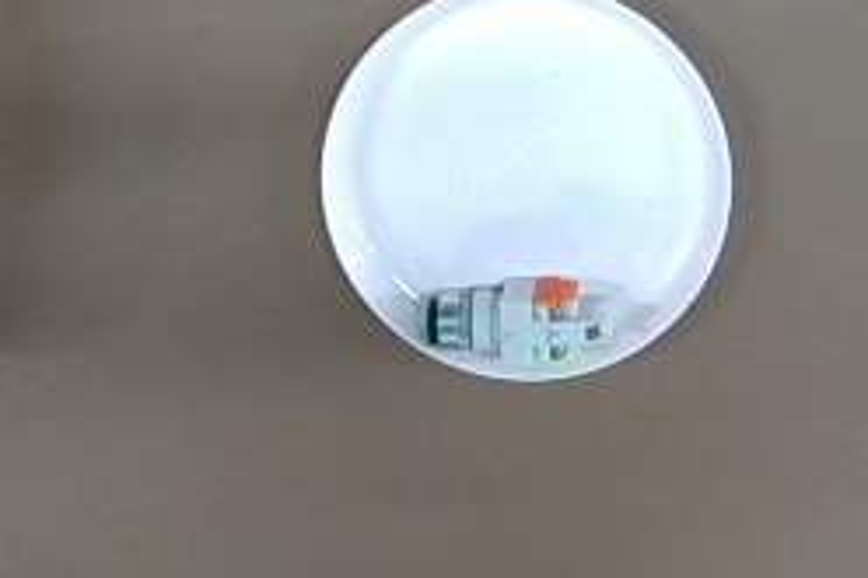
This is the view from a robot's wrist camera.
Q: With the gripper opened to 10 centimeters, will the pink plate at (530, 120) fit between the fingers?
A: No.
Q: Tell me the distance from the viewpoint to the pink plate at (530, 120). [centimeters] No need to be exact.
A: 61 centimeters.
